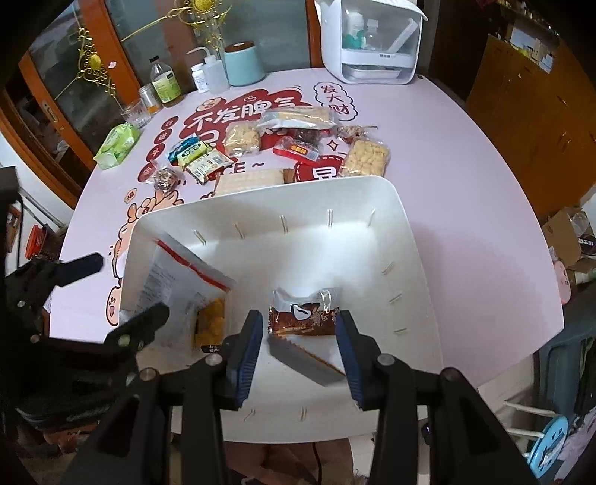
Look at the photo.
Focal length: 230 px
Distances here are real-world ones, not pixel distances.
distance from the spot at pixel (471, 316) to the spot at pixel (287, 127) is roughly 417 millimeters
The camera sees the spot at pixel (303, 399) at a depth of 220 millimeters.
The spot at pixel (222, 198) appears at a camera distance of 235 millimeters.
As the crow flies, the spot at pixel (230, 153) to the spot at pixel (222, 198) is 186 millimeters.
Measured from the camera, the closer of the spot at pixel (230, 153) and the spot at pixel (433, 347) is the spot at pixel (433, 347).
